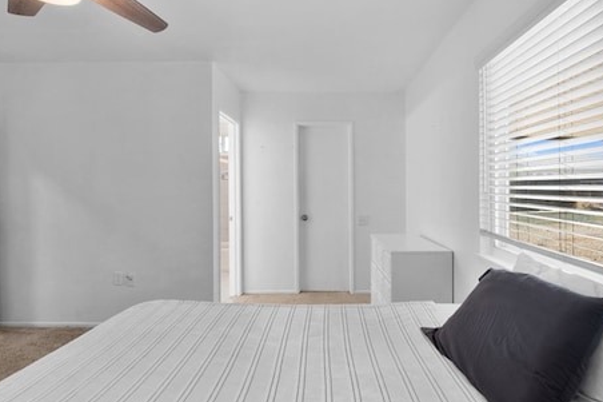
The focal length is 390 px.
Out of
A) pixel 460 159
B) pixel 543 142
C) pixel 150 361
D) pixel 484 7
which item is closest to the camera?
pixel 150 361

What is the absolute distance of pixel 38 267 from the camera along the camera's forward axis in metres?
3.85

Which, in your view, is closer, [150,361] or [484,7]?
[150,361]

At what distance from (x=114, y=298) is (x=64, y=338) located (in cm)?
49

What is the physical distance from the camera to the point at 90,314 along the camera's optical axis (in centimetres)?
381

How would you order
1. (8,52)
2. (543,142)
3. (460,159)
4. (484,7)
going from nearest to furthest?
(543,142) < (484,7) < (460,159) < (8,52)

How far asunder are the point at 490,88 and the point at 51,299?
13.6ft

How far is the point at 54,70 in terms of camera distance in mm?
3816

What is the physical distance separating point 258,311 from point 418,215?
8.13ft

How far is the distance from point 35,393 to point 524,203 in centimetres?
216

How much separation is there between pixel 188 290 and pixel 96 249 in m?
0.96

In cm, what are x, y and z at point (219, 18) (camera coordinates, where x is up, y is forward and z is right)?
(127, 276, -56)

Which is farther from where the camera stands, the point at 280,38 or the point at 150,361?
the point at 280,38

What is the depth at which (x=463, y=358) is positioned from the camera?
1.24 meters

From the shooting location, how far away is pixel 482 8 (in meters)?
2.28

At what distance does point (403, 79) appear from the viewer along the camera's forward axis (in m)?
4.16

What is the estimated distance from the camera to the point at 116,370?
52.6 inches

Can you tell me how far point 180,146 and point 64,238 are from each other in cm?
141

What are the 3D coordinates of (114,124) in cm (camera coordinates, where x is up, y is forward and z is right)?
(72, 379, -175)

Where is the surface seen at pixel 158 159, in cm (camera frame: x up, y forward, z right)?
(39, 377, -134)

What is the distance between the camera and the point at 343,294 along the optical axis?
15.4ft

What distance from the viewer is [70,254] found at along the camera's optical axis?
12.5 feet

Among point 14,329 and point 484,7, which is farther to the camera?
point 14,329
